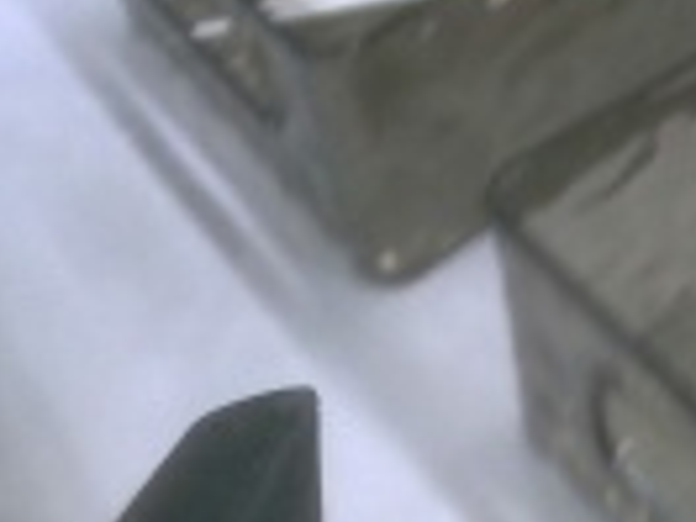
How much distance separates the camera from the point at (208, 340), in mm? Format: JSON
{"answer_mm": 293}
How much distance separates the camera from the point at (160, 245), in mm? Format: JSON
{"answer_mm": 316}
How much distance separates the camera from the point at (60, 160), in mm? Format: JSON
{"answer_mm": 345}
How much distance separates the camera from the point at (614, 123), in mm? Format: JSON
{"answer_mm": 213}
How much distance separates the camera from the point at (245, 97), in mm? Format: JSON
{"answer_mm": 299}
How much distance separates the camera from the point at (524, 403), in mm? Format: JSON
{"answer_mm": 246}
